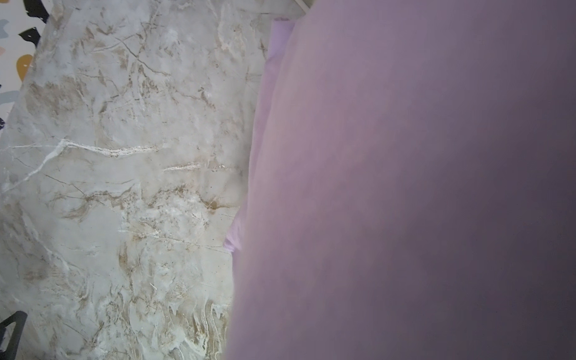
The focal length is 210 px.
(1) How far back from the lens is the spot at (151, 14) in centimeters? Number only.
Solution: 28.1
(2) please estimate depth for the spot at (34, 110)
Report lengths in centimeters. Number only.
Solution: 35.1
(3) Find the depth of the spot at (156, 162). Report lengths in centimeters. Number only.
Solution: 33.3
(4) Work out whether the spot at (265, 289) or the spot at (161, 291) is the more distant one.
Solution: spot at (161, 291)
